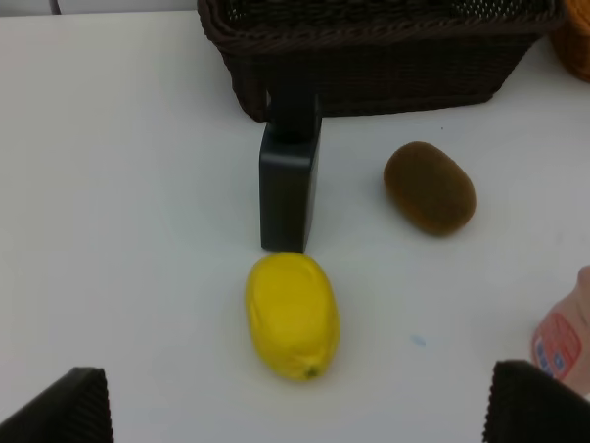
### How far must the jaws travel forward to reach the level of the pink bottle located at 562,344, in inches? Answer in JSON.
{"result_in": 8.0}

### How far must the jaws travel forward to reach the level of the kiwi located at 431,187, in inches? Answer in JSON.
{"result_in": 13.1}

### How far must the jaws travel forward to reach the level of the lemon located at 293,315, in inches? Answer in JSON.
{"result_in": 8.4}

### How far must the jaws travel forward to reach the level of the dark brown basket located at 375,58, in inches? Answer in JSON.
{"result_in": 15.2}

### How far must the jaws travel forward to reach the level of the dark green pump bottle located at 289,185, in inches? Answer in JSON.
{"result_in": 9.8}

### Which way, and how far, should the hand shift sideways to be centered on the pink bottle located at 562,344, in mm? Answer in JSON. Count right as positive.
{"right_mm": 165}

